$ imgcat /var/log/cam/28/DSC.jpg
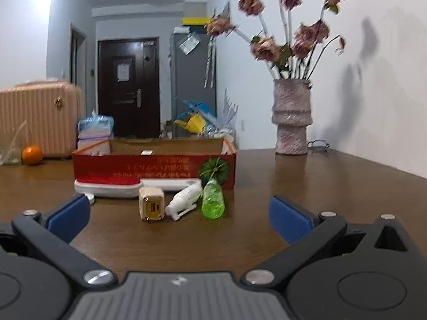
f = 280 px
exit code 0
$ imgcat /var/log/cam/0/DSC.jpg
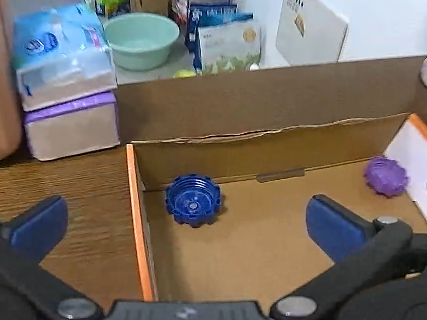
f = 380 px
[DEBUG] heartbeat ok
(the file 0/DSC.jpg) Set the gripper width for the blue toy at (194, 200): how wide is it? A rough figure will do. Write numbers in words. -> Two inches
